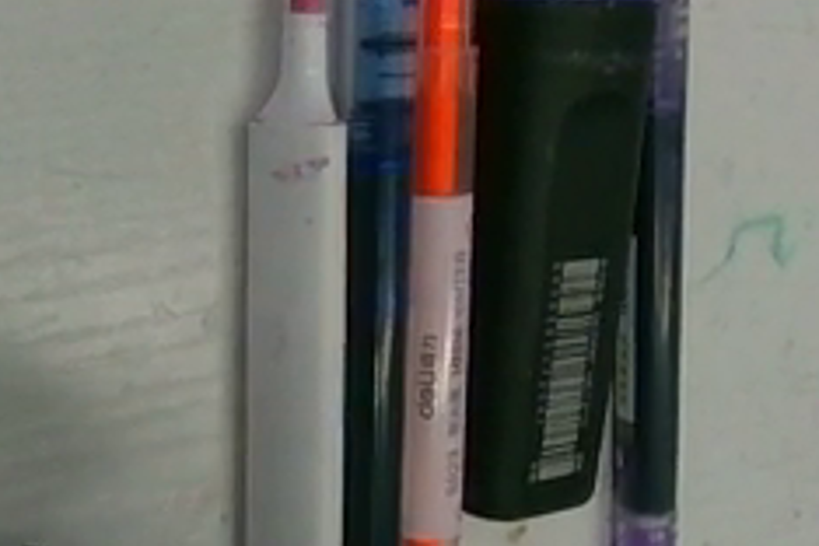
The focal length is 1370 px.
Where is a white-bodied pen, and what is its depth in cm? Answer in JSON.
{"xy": [299, 141], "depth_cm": 16.7}
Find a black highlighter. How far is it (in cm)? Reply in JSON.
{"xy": [561, 19], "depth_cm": 17.4}
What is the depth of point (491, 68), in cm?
17.7
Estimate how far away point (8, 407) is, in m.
0.162
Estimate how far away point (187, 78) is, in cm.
16.5
